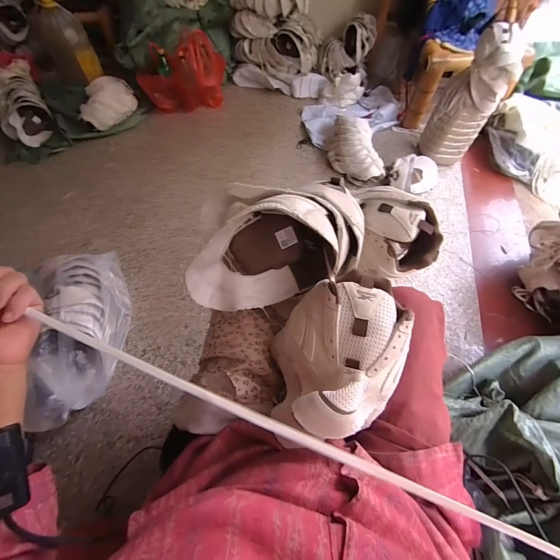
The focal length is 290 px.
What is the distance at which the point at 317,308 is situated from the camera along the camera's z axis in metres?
0.342

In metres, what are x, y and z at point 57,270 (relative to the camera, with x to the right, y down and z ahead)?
(-0.598, -0.026, 0.768)

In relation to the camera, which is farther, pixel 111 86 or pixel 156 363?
pixel 111 86

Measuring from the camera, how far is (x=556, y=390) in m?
0.648

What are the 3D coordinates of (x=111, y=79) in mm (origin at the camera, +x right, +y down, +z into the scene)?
(-830, -989, 1411)

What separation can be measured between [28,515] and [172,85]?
167.8 cm

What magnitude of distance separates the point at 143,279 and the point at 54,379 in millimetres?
384

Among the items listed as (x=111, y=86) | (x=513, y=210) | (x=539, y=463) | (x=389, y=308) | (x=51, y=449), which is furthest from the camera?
(x=111, y=86)

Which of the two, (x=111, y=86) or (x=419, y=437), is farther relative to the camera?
(x=111, y=86)

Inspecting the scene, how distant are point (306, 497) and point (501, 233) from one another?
128.7 cm

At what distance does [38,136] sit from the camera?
1.280m

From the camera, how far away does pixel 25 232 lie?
1.182 metres

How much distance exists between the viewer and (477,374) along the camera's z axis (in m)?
0.732

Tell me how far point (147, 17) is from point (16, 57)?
2.381 ft

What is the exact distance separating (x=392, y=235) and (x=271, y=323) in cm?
22.0

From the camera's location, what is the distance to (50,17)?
1.297 m

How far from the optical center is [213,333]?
1.480 ft

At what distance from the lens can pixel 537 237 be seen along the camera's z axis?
3.074 feet

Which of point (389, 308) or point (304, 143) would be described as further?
point (304, 143)

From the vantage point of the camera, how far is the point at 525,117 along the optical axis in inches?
49.48

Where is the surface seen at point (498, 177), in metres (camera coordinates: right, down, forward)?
(1.014, -0.475, 1.326)

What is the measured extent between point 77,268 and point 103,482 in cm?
54.6

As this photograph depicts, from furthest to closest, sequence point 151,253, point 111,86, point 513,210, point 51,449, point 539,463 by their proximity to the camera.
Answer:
point 111,86 → point 513,210 → point 151,253 → point 51,449 → point 539,463
